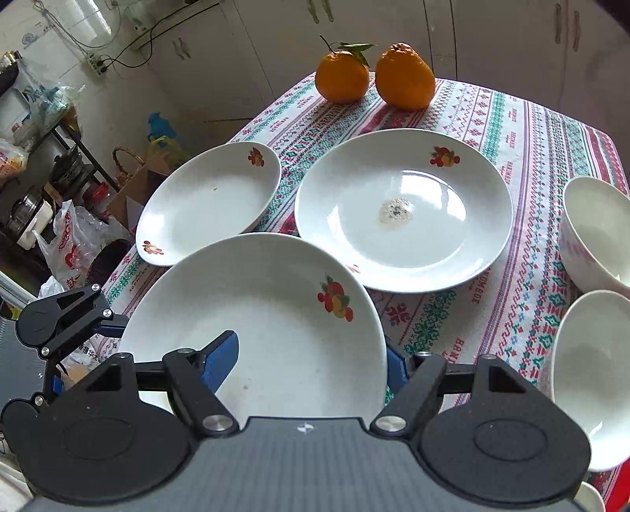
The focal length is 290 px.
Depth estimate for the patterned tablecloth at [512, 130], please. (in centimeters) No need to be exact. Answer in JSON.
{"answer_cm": 27}
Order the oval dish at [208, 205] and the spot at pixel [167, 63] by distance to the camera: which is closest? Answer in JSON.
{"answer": "oval dish at [208, 205]"}
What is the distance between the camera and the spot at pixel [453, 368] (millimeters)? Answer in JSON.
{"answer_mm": 85}
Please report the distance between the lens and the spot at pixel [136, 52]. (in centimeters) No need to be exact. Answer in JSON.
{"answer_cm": 117}
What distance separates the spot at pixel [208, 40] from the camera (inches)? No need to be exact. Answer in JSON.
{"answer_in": 41}
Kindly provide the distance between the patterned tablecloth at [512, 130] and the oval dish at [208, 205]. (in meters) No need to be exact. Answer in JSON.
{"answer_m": 0.39}
